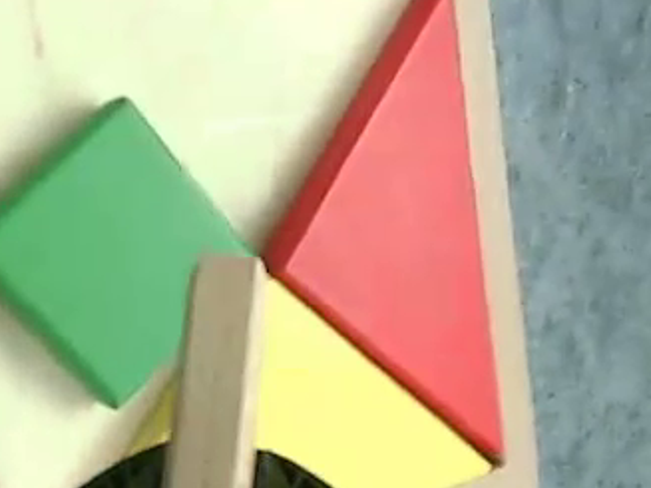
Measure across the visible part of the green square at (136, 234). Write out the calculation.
Real span ≈ 3.6 cm
Edge pixels: (30, 327), (198, 181)
Span in pixels = sqrt((198 - 30)^2 + (327 - 181)^2) = 223 px
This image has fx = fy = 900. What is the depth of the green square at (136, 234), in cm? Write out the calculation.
Distance = focal length * real span / span in pixels = 900 * 3.6 / 223 = 14.5 cm
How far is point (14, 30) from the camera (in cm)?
13.8
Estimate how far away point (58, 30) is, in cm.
14.2
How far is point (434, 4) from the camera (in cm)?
17.6
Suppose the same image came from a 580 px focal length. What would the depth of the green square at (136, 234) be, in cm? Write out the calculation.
Distance = focal length * real span / span in pixels = 580 * 3.6 / 223 = 9.4 cm
